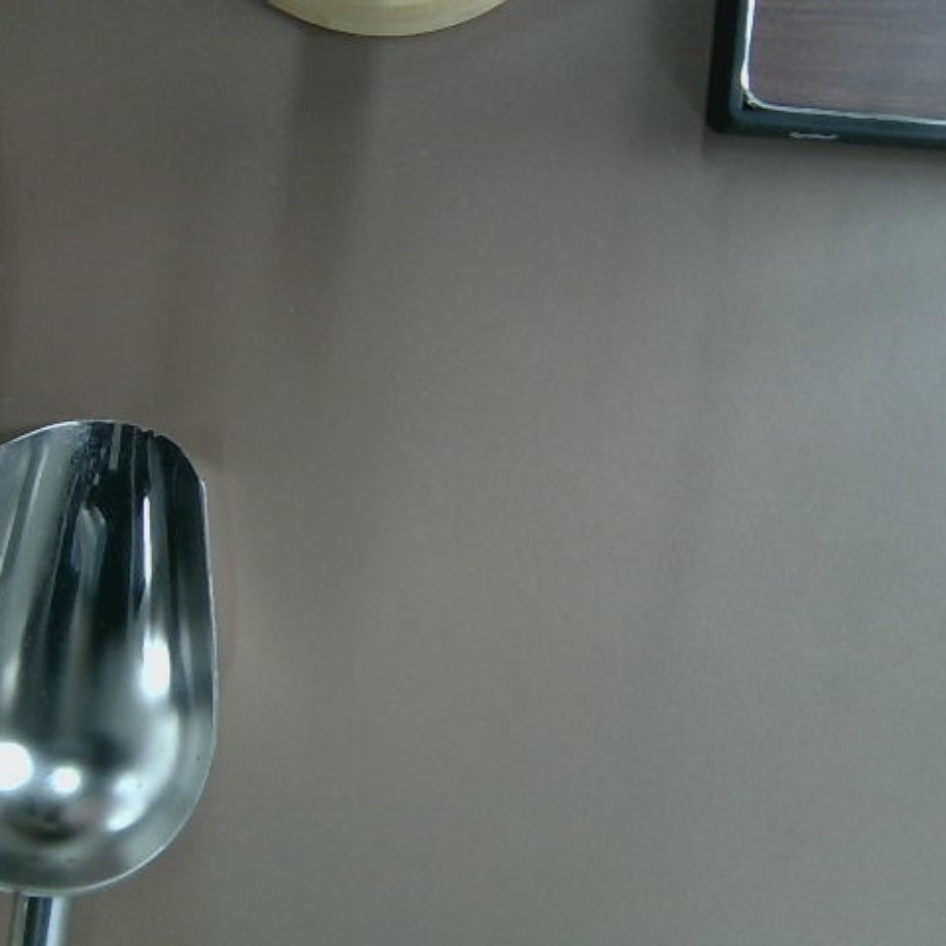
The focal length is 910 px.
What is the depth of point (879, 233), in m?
0.32
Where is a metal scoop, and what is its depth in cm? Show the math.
Pixel: (67, 631)
Opposite edges: (9, 892), (145, 431)
Apparent size = sqrt((145 - 9)**2 + (892 - 431)**2) = 481 px
Actual size ~ 14.8 cm
Distance = focal length * actual size / apparent size = 910 * 14.8 / 481 = 28.0 cm
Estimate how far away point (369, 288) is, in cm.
31.2
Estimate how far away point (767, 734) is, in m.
0.34
